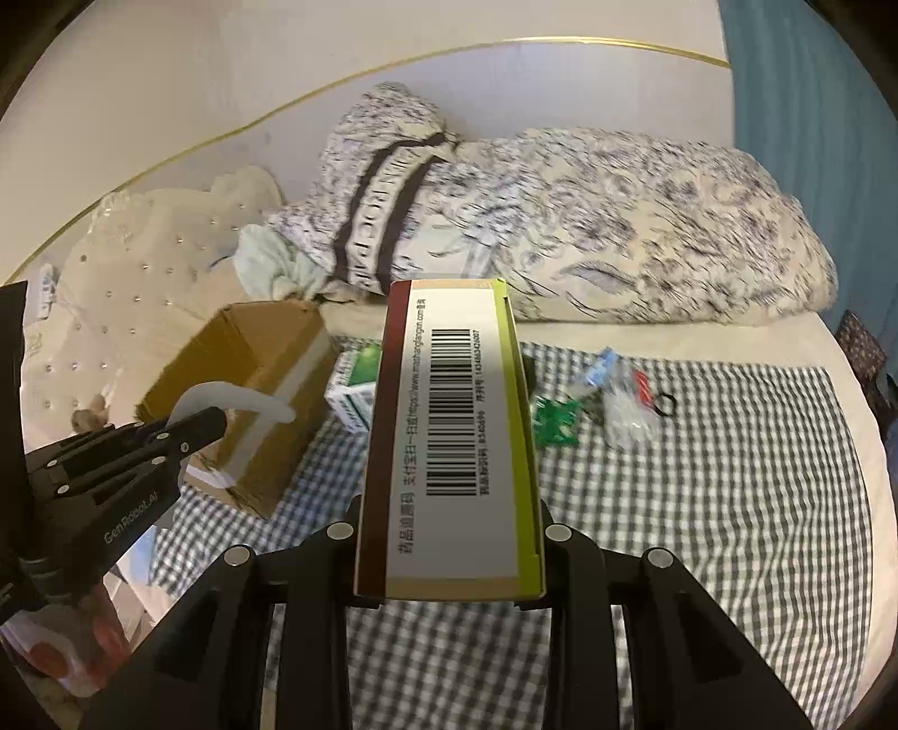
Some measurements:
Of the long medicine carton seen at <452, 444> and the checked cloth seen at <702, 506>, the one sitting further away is the checked cloth.
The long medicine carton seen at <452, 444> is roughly forty-two millimetres across.
